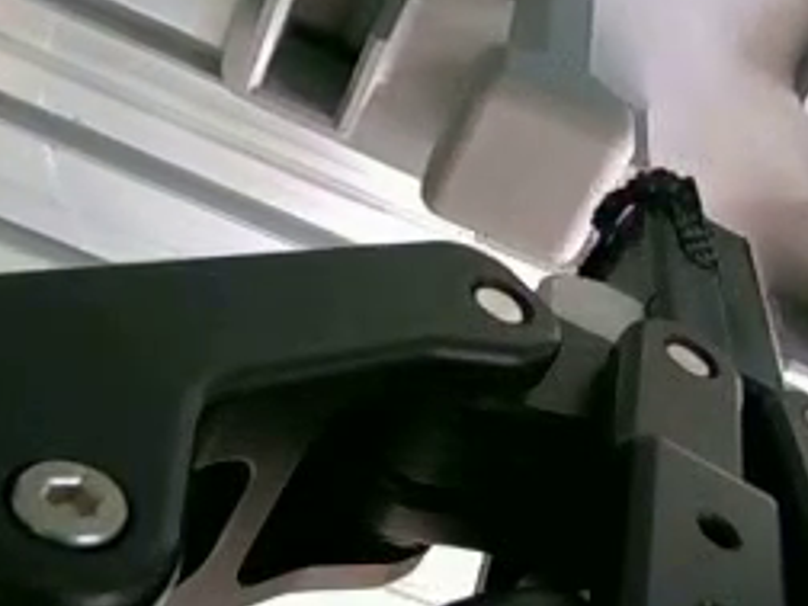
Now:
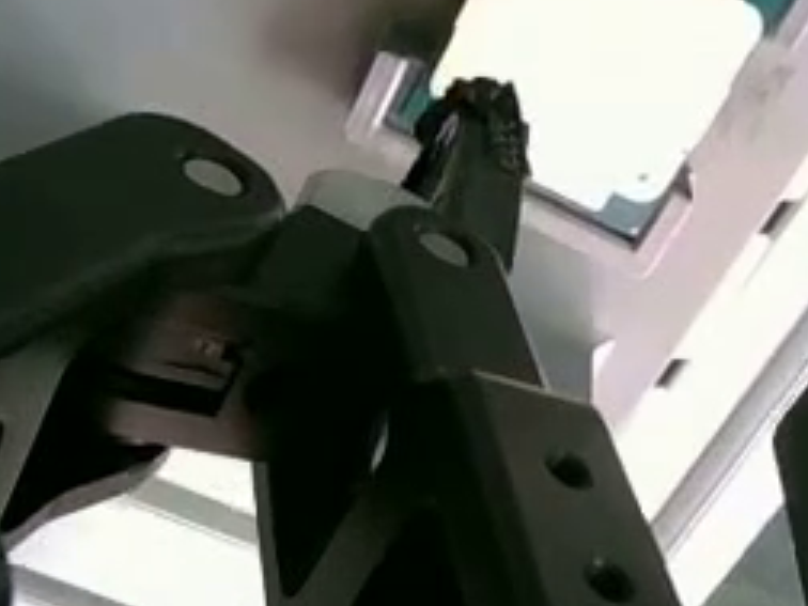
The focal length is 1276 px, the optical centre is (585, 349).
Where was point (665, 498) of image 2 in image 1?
out of view
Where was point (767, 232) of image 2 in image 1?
out of view
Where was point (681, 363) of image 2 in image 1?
out of view
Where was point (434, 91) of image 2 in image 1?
out of view
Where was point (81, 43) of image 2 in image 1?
[627, 54]
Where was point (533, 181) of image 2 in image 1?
out of view
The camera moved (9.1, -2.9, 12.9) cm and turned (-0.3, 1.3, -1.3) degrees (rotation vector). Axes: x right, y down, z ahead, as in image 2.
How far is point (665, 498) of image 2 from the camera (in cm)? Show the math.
In image 1: out of view, so can't triangulate
Depth ≈ 27.7 cm
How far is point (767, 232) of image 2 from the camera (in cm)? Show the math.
In image 1: out of view, so can't triangulate
Depth ≈ 24.2 cm
